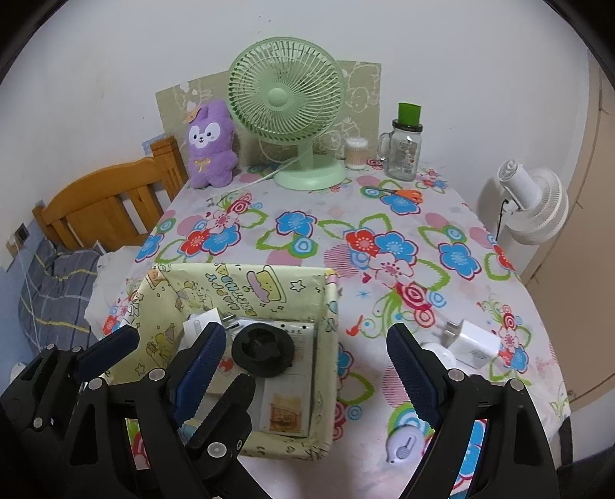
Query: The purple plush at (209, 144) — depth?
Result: Approx. 47.5 cm.
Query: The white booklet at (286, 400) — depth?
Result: Approx. 18.8 cm.
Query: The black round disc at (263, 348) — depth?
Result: Approx. 21.7 cm.
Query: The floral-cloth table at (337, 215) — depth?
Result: Approx. 42.3 cm.
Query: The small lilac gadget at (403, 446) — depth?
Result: Approx. 15.9 cm.
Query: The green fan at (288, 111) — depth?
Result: Approx. 33.7 cm.
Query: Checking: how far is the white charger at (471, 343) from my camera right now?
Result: Approx. 19.3 cm.
